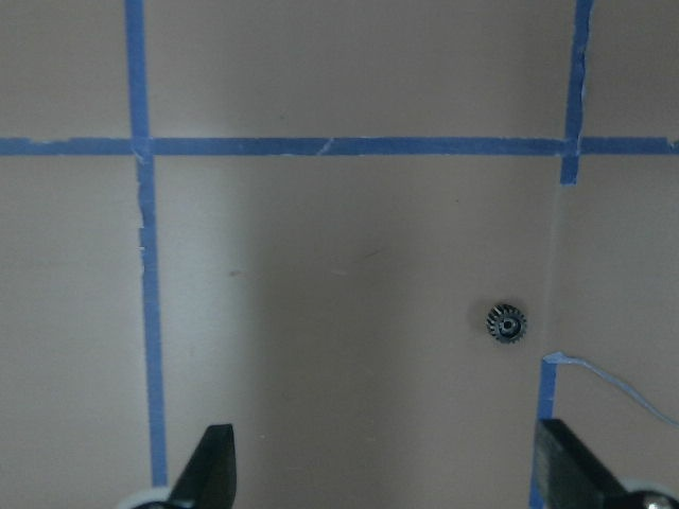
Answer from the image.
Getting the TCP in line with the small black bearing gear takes 9 cm to the right and 0 cm up.
